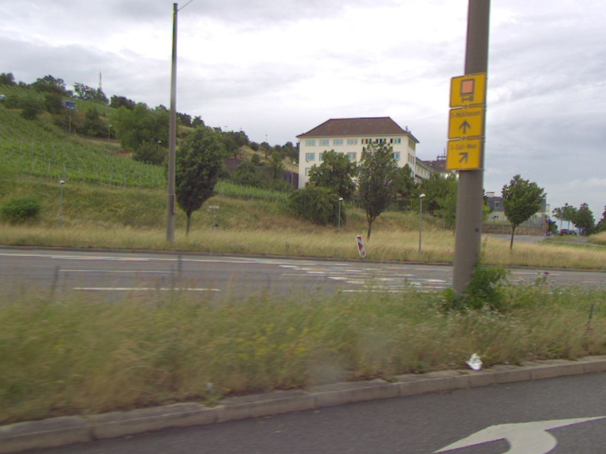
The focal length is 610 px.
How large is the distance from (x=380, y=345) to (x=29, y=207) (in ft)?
150

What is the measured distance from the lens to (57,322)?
20.0 ft

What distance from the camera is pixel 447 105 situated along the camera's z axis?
9362 mm

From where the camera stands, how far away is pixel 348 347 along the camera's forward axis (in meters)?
6.71

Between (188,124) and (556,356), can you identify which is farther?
(188,124)

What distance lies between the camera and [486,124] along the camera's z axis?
899 cm

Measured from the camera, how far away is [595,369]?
7.65 metres

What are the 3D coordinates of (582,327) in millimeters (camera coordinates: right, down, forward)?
(3822, 1326, 8468)

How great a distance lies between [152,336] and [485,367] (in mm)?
3669

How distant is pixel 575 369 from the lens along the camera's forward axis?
752cm

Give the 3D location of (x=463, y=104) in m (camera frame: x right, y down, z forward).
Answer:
(2.37, -1.73, 9.15)

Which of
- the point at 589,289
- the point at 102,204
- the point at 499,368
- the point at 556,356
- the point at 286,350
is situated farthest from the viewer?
the point at 102,204

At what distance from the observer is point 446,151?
934cm

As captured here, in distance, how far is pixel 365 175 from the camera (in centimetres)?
4240

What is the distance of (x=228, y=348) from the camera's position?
20.6ft

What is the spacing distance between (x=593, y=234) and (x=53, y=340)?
8367 cm

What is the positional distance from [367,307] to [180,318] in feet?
7.37

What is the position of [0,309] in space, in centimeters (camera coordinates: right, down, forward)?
(-296, 77, 578)

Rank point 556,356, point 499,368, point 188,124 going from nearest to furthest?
point 499,368
point 556,356
point 188,124

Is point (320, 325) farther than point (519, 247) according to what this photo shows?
No

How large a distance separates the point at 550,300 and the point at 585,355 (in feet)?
8.07

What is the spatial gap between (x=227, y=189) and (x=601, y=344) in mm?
70703

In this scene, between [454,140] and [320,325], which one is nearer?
[320,325]
